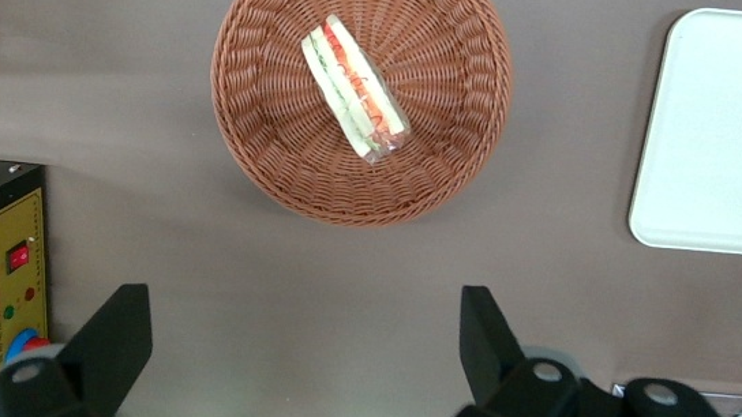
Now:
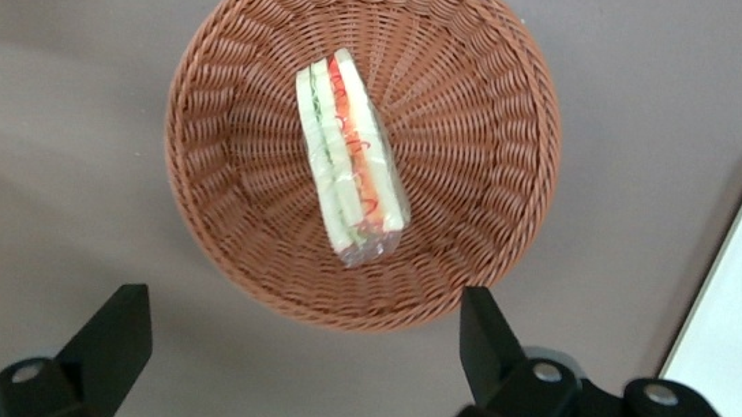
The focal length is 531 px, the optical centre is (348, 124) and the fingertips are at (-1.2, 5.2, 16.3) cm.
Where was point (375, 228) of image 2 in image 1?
[385, 134]
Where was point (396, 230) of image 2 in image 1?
[399, 132]
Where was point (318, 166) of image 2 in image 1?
[334, 103]
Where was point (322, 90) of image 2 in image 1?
[323, 49]
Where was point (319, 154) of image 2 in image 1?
[332, 94]
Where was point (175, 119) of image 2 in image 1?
[220, 97]
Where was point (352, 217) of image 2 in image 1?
[366, 130]
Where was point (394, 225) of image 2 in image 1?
[398, 129]
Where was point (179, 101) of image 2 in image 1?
[220, 83]
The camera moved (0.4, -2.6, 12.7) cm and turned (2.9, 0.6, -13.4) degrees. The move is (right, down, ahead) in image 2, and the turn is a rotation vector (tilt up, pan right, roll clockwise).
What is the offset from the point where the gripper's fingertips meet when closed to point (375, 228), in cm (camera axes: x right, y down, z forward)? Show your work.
In image 1: (385, 134)
Lens distortion: small
Without the rotation = (385, 134) rotated by (-2.9, -0.6, 13.4) degrees = (373, 168)
Disparity in y = 168 - 228 = -60 px
Pixels from centre = 168 - 124 = 44 px
Depth = (focal length * move down - pixels from centre * move ahead) / disparity = (531 * (-2.6) - 44 * 12.7) / (-60) = (-1380.6 - 558.8) / (-60) = -1939.4 / (-60) = 32.3 cm
Right of the camera = (x - centre x) * depth / focal length = (375 - 348) * 32.3 / 531 = 1.6 cm
Down from the camera = (y - centre y) * depth / focal length = (228 - 124) * 32.3 / 531 = 6.3 cm
From the fingertips = (right, down, depth) - fingertips = (1.6, 6.3, 32.3) - (-1.2, 5.2, 16.3) = (2.8, 1.1, 16.0) cm
Between the fingers? no
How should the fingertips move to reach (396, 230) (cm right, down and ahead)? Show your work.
In image 1: (399, 132)
Lens distortion: small
Without the rotation = (399, 132) rotated by (-2.9, -0.6, 13.4) degrees = (387, 170)
Disparity in y = 170 - 230 = -60 px
Pixels from centre = 170 - 124 = 46 px
Depth = (focal length * move down - pixels from centre * move ahead) / disparity = (531 * (-2.6) - 46 * 12.7) / (-60) = (-1380.6 - 584.2) / (-60) = -1964.8 / (-60) = 32.7 cm
Right of the camera = (x - centre x) * depth / focal length = (396 - 348) * 32.7 / 531 = 3.0 cm
Down from the camera = (y - centre y) * depth / focal length = (230 - 124) * 32.7 / 531 = 6.5 cm
From the fingertips = (right, down, depth) - fingertips = (3.0, 6.5, 32.7) - (-1.2, 5.2, 16.3) = (4.2, 1.3, 16.4) cm
Between the fingers? no
